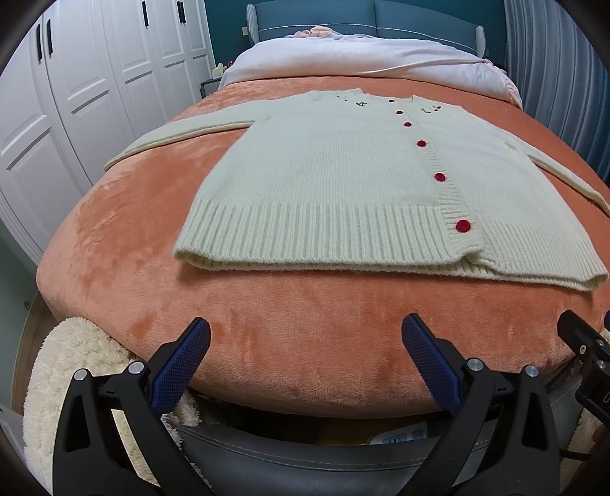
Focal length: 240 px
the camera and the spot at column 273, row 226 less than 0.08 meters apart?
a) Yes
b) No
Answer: b) No
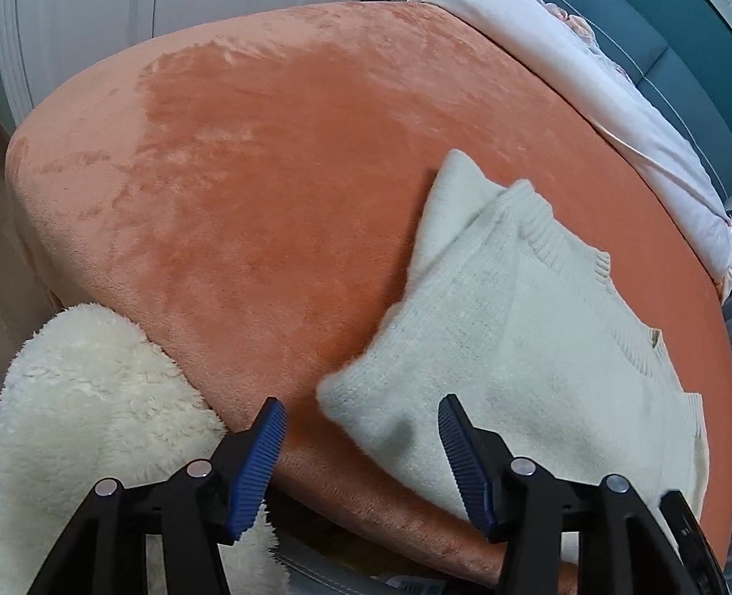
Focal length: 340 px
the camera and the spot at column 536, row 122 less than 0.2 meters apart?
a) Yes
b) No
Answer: b) No
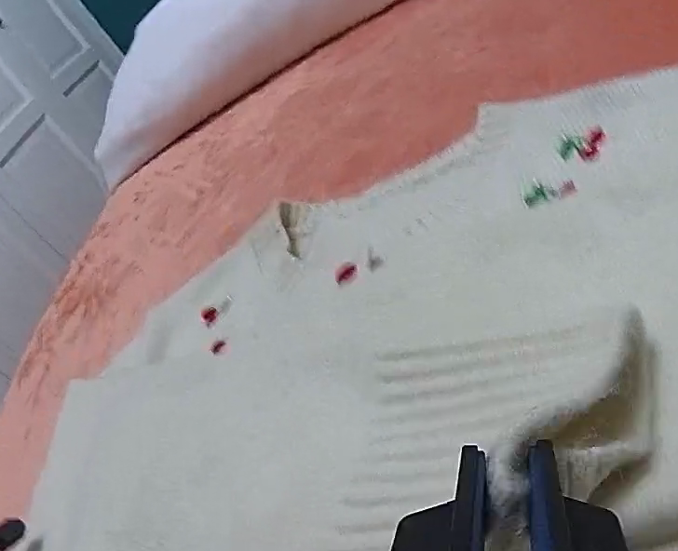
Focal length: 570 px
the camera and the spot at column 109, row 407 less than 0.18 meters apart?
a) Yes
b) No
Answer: b) No
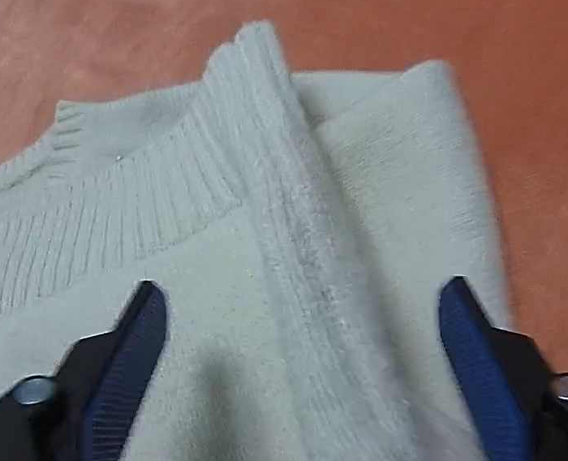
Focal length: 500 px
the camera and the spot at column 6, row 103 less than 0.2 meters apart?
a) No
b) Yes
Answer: a) No
